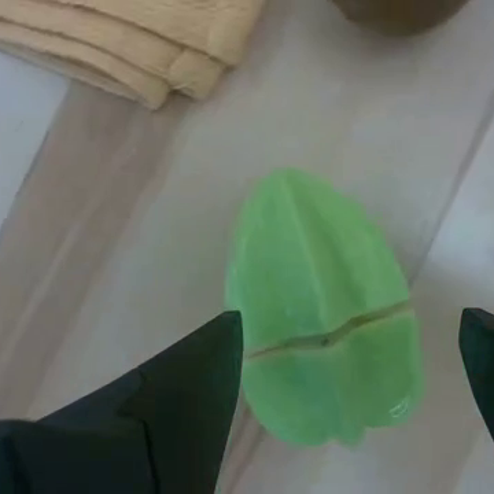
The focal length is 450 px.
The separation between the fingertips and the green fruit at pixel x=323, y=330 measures 8 millimeters.
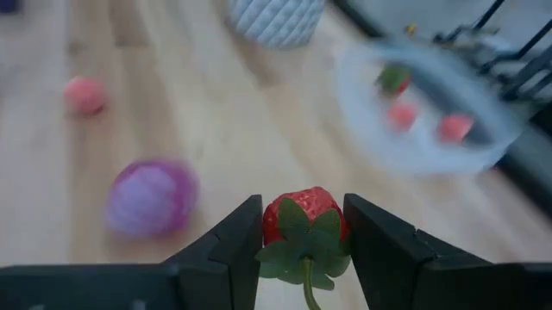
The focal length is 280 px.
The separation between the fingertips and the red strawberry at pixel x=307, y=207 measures 12 millimeters.
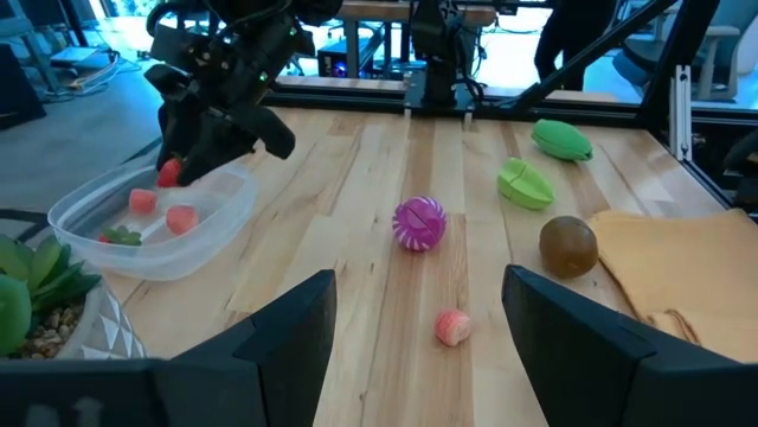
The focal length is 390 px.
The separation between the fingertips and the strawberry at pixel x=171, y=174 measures 359 millimeters.
